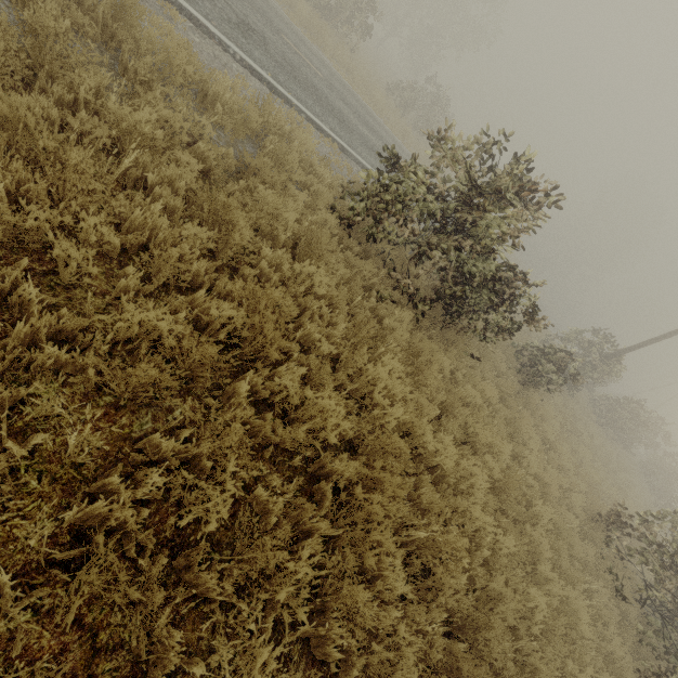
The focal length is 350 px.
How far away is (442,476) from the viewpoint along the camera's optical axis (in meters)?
5.36

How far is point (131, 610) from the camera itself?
7.28ft

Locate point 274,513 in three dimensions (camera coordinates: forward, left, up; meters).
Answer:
(3.01, 0.56, -1.52)

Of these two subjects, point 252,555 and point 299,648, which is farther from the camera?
point 299,648

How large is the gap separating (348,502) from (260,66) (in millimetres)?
9219

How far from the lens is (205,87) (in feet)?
17.5

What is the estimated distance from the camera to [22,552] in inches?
78.9

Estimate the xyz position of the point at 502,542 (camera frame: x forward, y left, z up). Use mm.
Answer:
(5185, -2451, -3051)

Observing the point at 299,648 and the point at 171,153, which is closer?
the point at 299,648

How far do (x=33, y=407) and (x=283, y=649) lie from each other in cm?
258

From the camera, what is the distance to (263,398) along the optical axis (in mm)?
3836

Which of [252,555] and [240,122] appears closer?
[252,555]

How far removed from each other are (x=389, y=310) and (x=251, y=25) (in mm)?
8260

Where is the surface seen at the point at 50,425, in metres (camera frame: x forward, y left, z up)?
(2.37, 1.96, -0.59)

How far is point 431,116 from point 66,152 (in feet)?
97.8

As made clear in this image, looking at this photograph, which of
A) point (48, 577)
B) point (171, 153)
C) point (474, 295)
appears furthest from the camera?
point (474, 295)

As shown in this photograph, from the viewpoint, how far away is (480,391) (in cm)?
802

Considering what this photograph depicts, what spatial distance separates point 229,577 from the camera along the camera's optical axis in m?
2.57

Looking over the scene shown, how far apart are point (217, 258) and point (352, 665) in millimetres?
4382

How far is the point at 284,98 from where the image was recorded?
8.33m

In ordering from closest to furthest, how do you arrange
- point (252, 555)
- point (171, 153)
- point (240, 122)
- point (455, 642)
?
point (252, 555) → point (455, 642) → point (171, 153) → point (240, 122)
